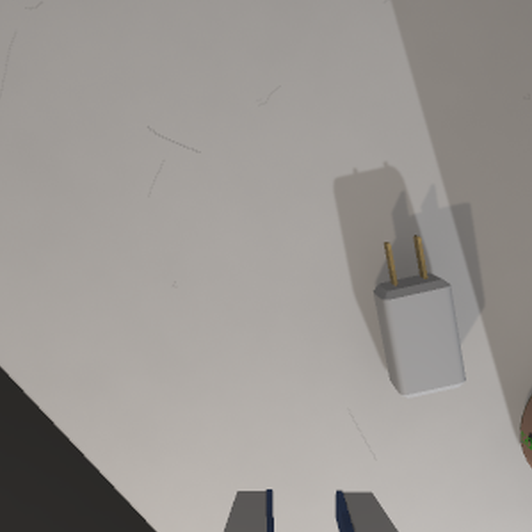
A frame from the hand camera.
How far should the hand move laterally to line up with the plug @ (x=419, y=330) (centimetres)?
5.4 centimetres to the right
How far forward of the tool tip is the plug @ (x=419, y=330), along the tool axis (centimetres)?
10.2 centimetres
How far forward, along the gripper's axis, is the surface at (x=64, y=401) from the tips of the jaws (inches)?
5.0 inches
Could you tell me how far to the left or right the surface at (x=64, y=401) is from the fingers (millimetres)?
98 millimetres to the left
